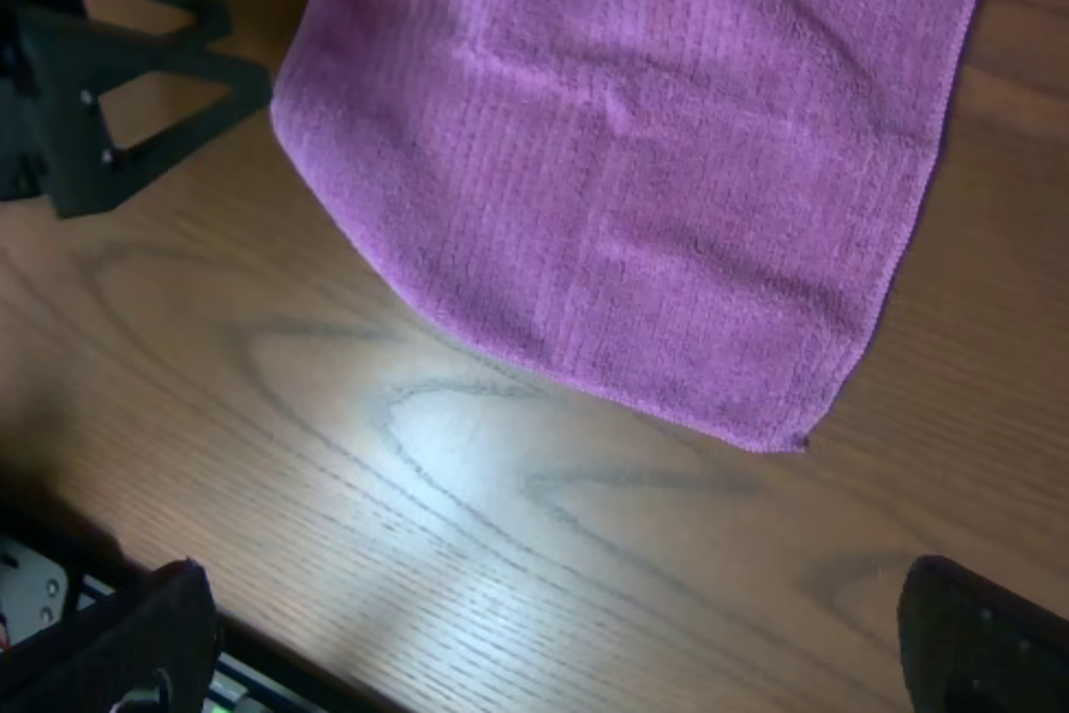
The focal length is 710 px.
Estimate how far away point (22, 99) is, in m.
0.229
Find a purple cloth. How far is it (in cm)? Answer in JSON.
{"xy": [613, 147], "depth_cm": 33.1}
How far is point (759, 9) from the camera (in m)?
0.306
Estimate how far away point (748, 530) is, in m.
0.336
